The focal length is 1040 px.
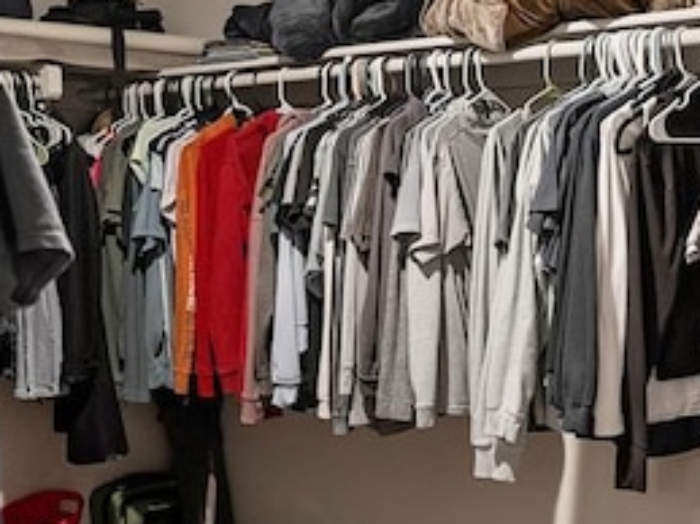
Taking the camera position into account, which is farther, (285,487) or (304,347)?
(285,487)

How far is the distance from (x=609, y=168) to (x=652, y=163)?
0.08 metres

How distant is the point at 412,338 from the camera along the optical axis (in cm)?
222

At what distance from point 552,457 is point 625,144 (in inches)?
39.7

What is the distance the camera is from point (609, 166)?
1.94 metres

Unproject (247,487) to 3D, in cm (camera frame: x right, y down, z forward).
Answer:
(-33, 75, 345)

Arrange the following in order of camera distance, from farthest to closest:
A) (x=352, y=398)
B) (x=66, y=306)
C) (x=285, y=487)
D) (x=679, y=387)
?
(x=285, y=487) → (x=66, y=306) → (x=352, y=398) → (x=679, y=387)

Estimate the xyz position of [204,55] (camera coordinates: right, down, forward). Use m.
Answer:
(-0.42, -0.60, 3.14)

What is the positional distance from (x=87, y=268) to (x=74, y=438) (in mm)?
458

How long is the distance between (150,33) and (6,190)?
211 centimetres

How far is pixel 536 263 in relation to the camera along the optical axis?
6.67ft

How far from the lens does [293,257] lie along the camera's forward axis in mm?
2452

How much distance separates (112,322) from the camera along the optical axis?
2842 mm

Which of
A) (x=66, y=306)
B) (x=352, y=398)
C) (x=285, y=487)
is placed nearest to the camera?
(x=352, y=398)

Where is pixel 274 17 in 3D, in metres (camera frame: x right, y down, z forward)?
(-0.19, -0.62, 2.77)

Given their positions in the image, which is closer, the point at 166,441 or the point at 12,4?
the point at 12,4

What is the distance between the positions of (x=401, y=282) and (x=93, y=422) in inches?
40.9

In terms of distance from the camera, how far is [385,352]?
2.26 m

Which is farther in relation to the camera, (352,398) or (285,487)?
(285,487)

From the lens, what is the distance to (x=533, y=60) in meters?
2.41

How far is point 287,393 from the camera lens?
95.8 inches

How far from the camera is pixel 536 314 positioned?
6.67 ft

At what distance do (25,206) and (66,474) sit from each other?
2347 mm
